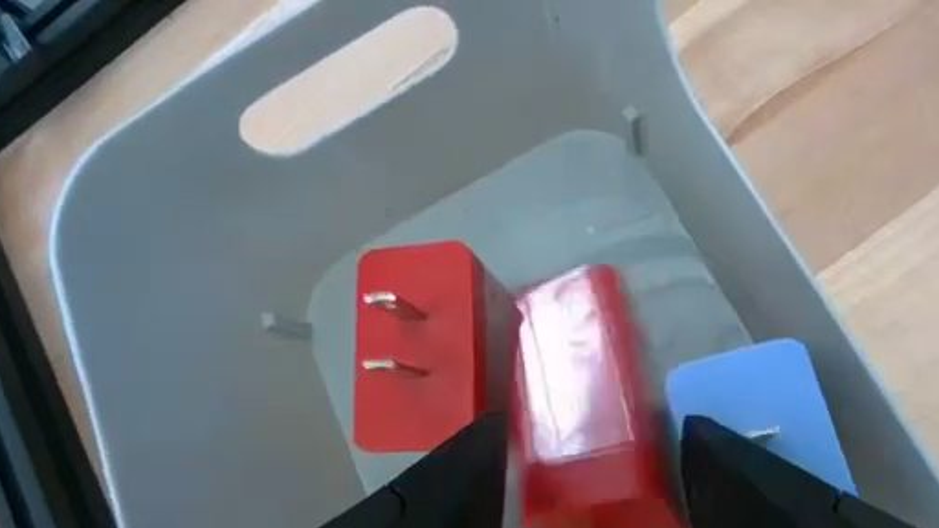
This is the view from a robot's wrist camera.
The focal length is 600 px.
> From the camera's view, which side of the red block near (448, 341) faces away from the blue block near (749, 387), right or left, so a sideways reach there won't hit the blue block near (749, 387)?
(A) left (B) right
A
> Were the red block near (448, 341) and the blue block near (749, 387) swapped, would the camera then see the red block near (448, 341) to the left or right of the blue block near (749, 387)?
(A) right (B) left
A
